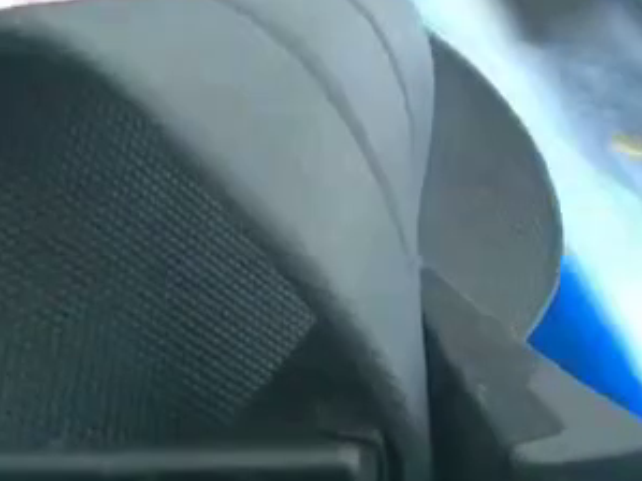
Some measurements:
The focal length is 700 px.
In this image, the depth of the spot at pixel [301, 93] is roughly 9 cm.
Looking through the camera, the spot at pixel [125, 52] is about 8 cm away.
In this image, the depth of the spot at pixel [436, 327] is roughly 8 cm.
The spot at pixel [503, 342] sits 8 cm from the camera.
The camera is separated from the spot at pixel [469, 374] by 7 cm.
Judging by eye, the spot at pixel [69, 31] is 8 cm from the camera.
From where the picture was taken, the spot at pixel [396, 376] is about 7 cm away.
